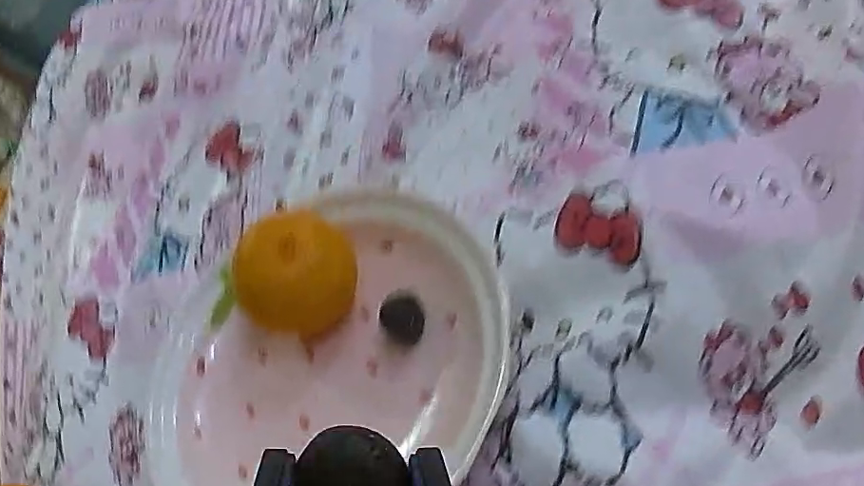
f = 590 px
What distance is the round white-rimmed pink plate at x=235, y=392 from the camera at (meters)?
0.315 meters
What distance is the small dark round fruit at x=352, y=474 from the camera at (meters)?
0.116 meters
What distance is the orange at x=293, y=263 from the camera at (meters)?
0.274 meters
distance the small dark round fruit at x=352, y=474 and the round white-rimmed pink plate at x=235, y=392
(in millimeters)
209 millimeters
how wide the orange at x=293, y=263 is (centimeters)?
6.2 centimeters
